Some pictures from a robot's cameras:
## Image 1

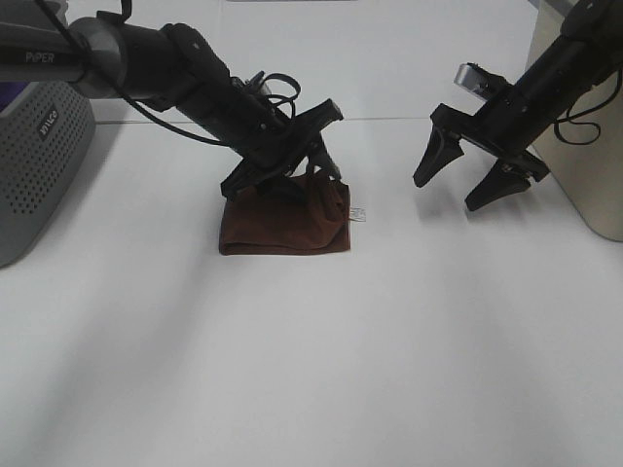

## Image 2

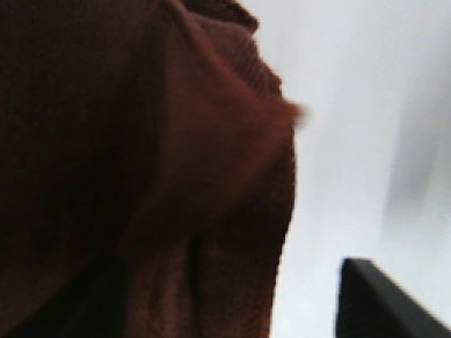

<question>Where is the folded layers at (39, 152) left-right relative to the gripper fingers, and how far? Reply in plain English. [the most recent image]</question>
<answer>The left/right gap between the gripper fingers and the folded layers at (39, 152) measures 4.2cm to the left.</answer>
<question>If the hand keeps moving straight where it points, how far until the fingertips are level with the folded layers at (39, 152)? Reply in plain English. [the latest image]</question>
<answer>Along the tool axis, the folded layers at (39, 152) sits beyond the tool tip by 1.6cm.</answer>
